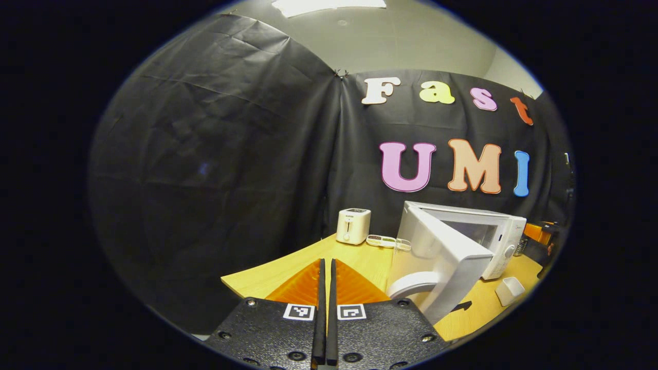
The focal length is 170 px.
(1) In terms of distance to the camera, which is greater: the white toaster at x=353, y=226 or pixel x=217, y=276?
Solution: The white toaster at x=353, y=226
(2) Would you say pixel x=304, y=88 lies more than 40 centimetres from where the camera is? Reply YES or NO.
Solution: YES
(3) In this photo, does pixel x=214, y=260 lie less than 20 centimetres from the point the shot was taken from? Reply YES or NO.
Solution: NO
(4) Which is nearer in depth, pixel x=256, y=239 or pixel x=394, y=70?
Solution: Pixel x=256, y=239
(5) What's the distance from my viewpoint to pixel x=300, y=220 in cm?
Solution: Roughly 82 centimetres
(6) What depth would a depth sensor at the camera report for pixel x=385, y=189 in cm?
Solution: Roughly 85 centimetres
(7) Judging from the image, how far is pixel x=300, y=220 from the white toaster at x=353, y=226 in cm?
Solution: Roughly 29 centimetres
